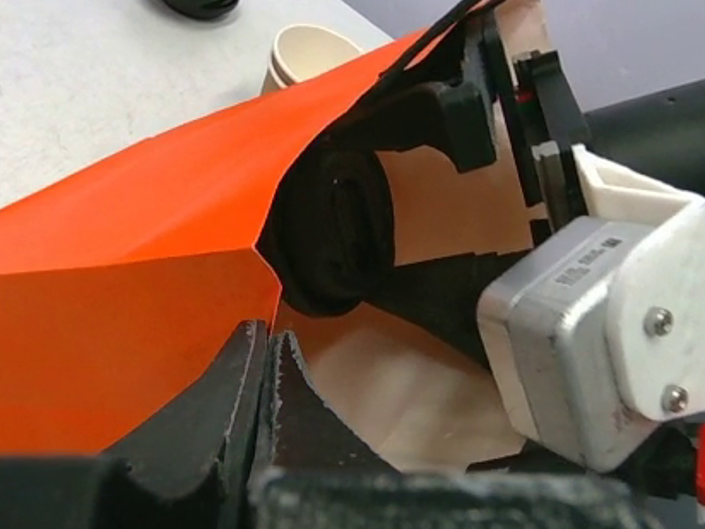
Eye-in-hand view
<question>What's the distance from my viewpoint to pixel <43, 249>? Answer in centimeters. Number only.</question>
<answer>19.8</answer>
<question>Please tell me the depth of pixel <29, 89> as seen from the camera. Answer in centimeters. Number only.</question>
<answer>49.8</answer>
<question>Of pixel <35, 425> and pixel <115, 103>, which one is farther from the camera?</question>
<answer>pixel <115, 103></answer>
